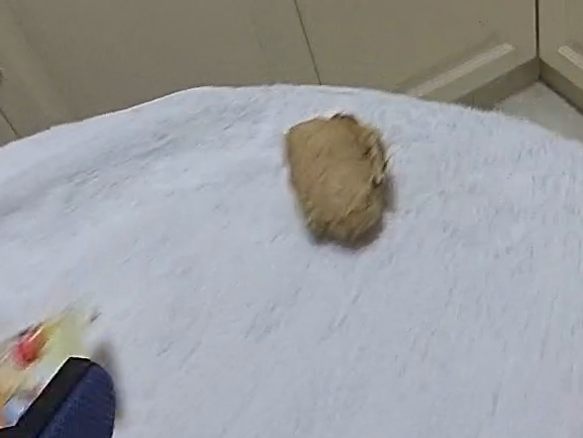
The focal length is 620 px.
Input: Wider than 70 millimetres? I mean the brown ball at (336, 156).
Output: no
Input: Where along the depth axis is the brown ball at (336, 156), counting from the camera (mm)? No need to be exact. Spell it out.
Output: one hundred eighty-three millimetres
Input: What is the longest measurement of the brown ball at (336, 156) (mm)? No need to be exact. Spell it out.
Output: forty millimetres
